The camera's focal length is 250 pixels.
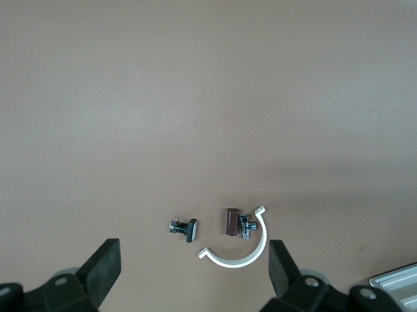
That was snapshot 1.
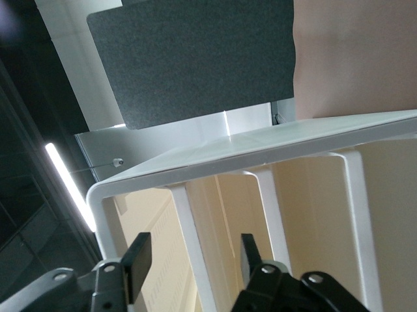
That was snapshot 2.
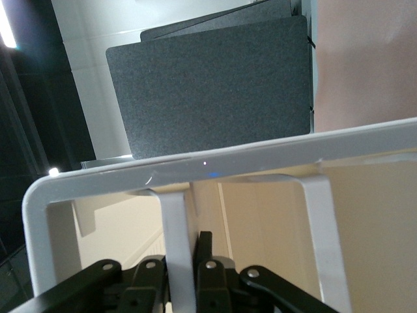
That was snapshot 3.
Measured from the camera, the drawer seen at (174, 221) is 11.8 cm away.
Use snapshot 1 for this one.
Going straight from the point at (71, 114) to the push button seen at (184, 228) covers 38.6 cm.
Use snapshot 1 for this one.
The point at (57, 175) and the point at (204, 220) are 38.0 cm apart.
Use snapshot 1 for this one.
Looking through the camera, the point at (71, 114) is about 60.7 cm away.
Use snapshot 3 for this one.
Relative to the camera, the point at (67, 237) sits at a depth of 12.7 cm.
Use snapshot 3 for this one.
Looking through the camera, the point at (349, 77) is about 37.4 cm away.
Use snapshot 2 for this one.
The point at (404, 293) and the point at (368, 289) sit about 7.8 cm from each other.
